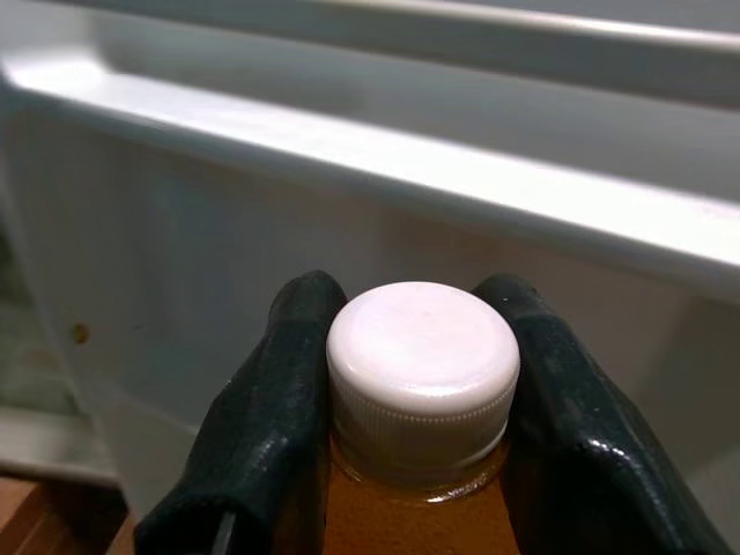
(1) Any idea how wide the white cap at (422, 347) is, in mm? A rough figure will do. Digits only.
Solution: 25
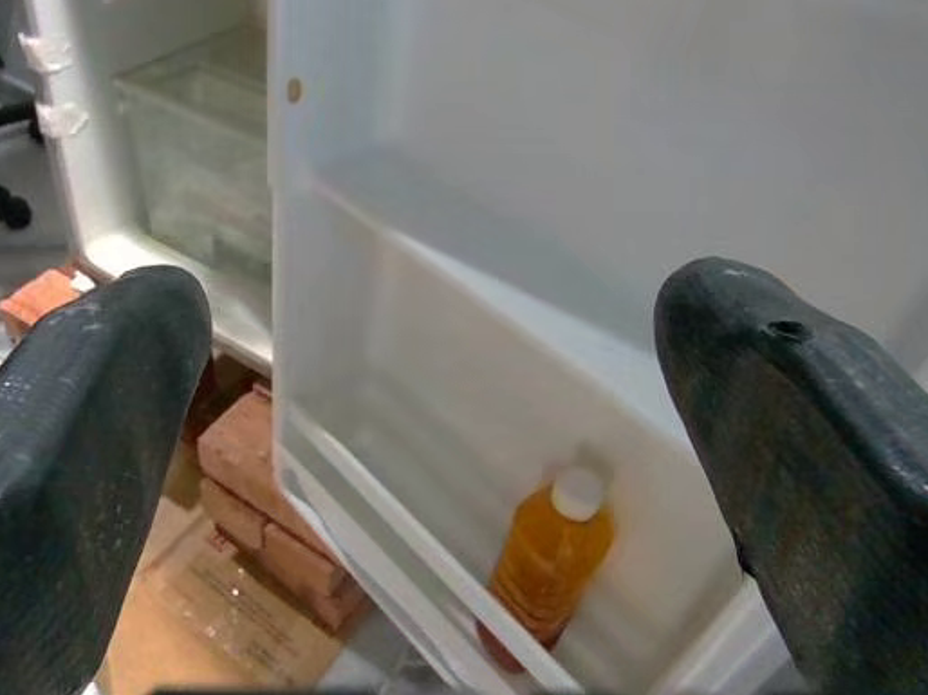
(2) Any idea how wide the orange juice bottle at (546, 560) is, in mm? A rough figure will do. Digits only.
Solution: 58
